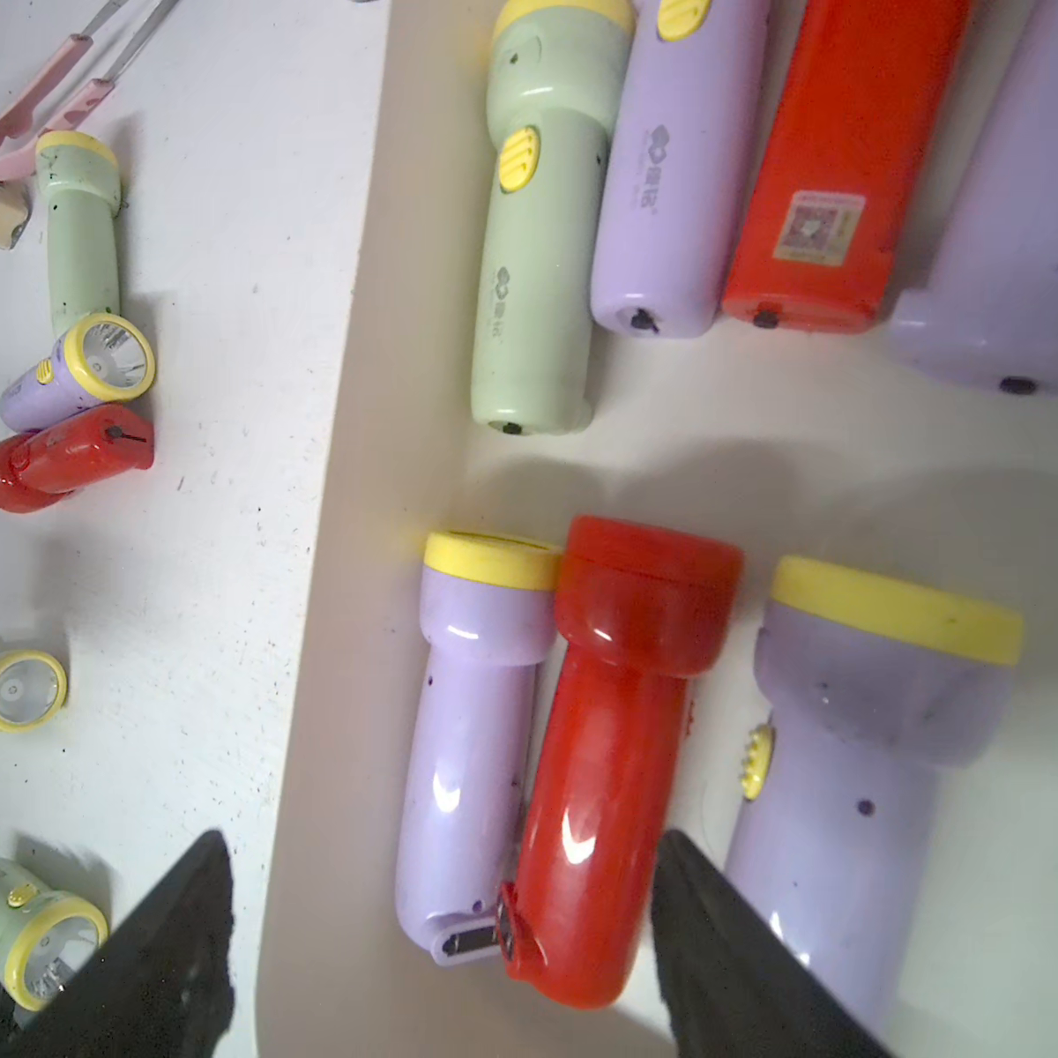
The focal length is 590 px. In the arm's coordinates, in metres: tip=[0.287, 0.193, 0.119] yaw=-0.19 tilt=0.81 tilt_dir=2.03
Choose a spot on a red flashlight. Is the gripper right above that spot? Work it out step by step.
Red flashlight: at (650, 582)
Where the gripper would land: (594, 771)
Offset right in the picture ≈ 0.018 m
Offset up in the picture ≈ 0.045 m
Picture right, in the arm's axes = (cos(yaw), sin(yaw)) = (cos(-0.19), sin(-0.19)) = (0.982, -0.189)
Picture up, in the arm's axes = (-sin(yaw), cos(yaw)) = (0.189, 0.982)
Move = offset right × picture right + offset up × picture up = 0.018 × (0.982, -0.189) + 0.045 × (0.189, 0.982) = (0.026, 0.041) m
New position = tip + move = (0.287, 0.193) + (0.026, 0.041) = (0.313, 0.234) m
Distance to move = √(0.026² + 0.041²) = 0.049 m
Lined up (within 0.02 m)? 0.049 ≥ 0.02, so no
